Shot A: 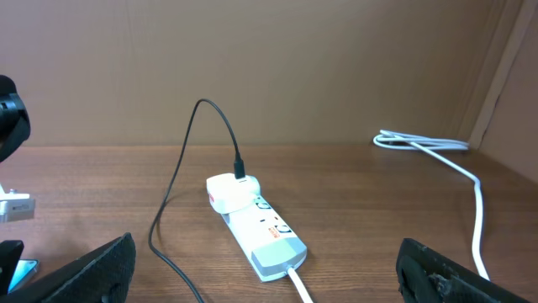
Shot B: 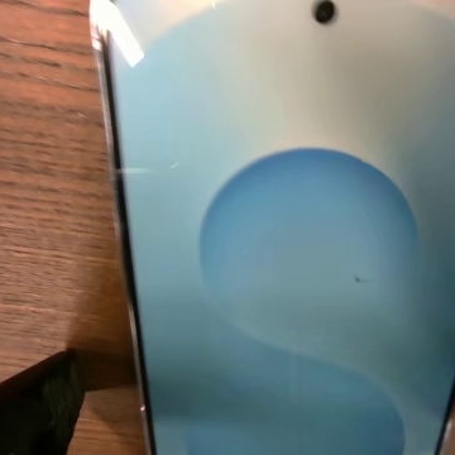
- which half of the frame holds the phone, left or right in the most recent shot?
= right
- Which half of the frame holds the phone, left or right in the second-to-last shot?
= left
